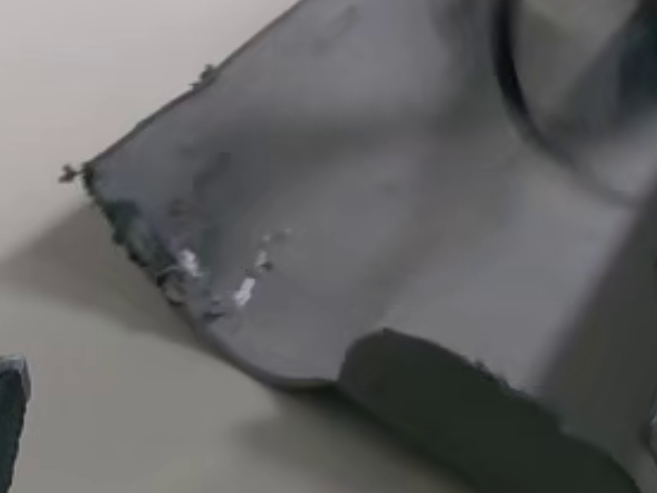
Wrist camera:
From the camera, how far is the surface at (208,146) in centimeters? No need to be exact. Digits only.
20

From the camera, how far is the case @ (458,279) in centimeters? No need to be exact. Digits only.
20

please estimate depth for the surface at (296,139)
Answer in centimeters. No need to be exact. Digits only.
21

